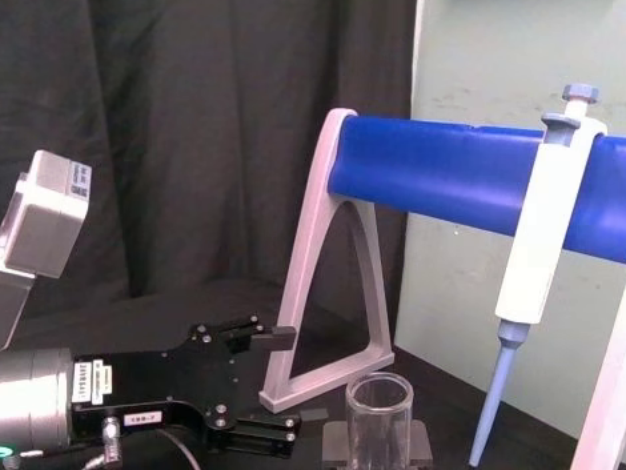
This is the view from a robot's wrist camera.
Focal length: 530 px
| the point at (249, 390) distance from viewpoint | 0.536m |
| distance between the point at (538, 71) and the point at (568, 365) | 0.447m |
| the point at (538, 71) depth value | 0.753m |
